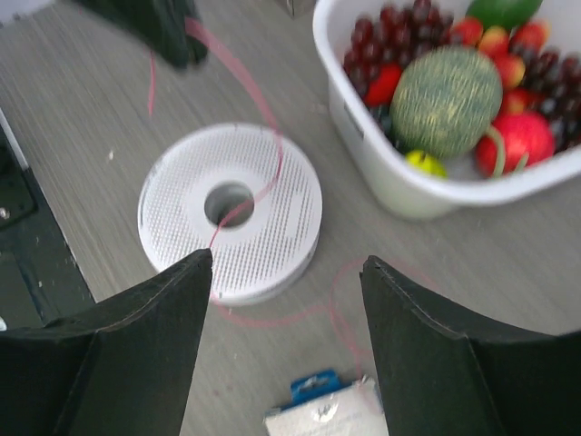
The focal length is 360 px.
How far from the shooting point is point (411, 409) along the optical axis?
0.088 m

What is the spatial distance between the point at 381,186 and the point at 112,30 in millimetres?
488

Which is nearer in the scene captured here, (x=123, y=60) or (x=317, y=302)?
(x=317, y=302)

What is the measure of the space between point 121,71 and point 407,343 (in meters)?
0.578

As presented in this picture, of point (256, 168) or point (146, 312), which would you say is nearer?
point (146, 312)

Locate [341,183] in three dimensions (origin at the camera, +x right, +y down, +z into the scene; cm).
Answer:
(6.4, -4.4, 45.7)

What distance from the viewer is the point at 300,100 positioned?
49.9 centimetres

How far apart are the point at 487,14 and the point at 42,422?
0.551 metres

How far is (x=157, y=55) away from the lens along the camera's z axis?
0.521ft

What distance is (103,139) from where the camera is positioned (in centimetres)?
49.0

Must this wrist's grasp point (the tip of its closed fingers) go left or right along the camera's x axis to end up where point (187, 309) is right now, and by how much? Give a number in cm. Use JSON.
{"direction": "left", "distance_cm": 3.1}

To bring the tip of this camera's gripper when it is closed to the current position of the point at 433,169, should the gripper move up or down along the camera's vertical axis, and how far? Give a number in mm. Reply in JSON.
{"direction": "up", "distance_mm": 67}

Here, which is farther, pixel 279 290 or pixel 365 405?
pixel 279 290

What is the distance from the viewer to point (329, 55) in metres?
0.344

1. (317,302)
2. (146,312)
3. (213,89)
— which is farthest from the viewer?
(213,89)

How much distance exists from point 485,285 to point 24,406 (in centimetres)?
44.8

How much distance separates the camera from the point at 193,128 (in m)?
0.490

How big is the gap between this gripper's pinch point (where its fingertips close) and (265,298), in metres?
0.275

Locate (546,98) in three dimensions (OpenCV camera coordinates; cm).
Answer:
(30.9, -14.4, 42.6)

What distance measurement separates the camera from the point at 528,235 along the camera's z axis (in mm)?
427

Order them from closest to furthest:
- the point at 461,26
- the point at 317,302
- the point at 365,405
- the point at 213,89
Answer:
the point at 365,405, the point at 317,302, the point at 461,26, the point at 213,89

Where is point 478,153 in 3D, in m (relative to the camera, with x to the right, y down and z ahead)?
(0.222, -0.077, 0.420)

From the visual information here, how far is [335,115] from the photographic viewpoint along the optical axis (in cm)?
45.1

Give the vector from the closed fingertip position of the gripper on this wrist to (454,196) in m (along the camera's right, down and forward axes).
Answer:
(0.136, -0.035, 0.140)

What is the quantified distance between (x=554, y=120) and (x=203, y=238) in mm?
429

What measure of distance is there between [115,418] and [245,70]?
1.689 ft

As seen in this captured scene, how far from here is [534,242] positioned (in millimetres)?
424
